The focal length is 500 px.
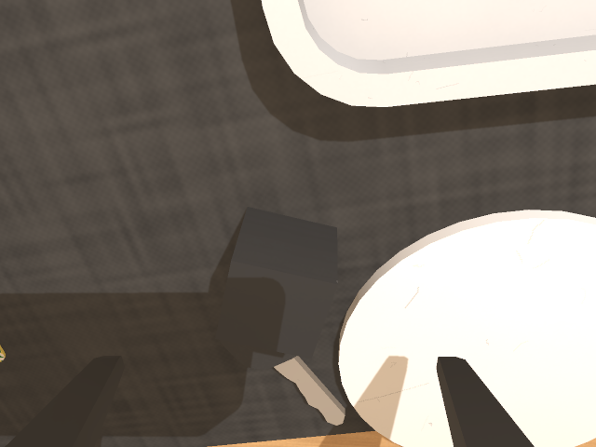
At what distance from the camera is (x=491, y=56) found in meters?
0.093

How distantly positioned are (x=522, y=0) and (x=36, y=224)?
124 millimetres

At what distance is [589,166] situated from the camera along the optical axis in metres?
0.113

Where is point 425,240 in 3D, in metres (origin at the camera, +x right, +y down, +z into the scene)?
(0.032, 0.004, 0.124)

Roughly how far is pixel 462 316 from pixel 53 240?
4.37 inches

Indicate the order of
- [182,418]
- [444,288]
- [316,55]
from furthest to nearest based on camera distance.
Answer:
[182,418] → [444,288] → [316,55]

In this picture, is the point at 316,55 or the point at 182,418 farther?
the point at 182,418

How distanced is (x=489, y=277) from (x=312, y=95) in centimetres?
6.4

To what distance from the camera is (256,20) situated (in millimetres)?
102

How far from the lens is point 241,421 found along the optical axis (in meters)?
0.168

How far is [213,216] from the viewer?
0.127m

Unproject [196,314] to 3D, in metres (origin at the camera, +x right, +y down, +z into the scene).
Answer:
(-0.029, 0.026, 0.144)

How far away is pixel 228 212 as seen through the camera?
126 mm

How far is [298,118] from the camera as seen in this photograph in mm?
112

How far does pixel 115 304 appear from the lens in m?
0.144

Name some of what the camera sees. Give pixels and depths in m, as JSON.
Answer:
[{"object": "key", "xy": [292, 373], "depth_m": 0.150}, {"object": "coaster", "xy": [521, 324], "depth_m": 0.134}]

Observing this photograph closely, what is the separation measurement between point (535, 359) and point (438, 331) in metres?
0.030

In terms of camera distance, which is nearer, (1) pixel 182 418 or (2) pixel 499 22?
(2) pixel 499 22
